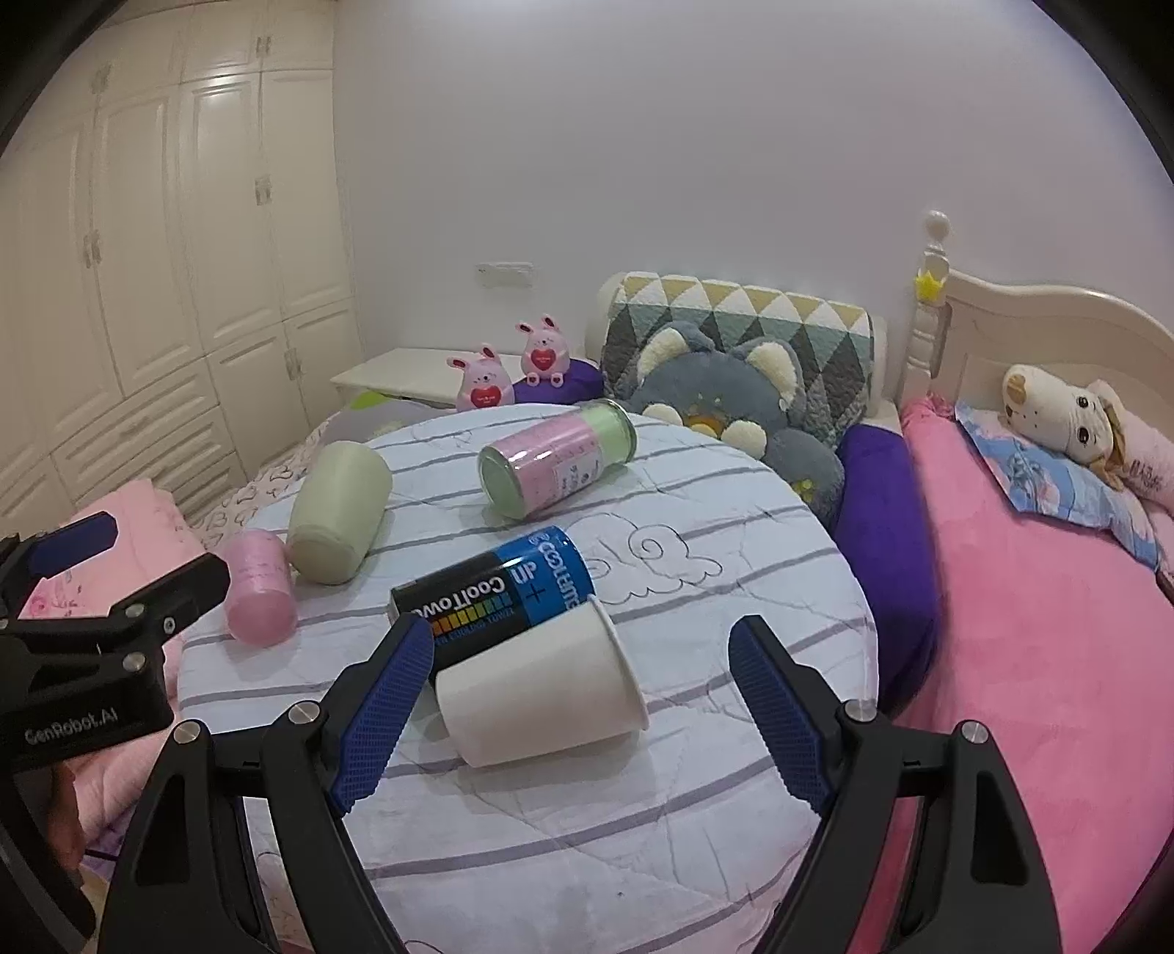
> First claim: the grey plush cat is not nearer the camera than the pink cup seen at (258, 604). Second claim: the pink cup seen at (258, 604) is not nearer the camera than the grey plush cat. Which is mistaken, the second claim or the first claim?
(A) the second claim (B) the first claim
A
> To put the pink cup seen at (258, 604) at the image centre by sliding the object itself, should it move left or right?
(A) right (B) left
A
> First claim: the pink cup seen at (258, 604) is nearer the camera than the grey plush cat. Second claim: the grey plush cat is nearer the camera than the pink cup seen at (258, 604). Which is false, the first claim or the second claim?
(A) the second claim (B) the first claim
A
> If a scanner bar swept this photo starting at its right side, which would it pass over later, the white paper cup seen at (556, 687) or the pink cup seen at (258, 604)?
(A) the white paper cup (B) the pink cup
B
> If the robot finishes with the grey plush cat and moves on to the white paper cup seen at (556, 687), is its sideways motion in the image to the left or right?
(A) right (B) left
B
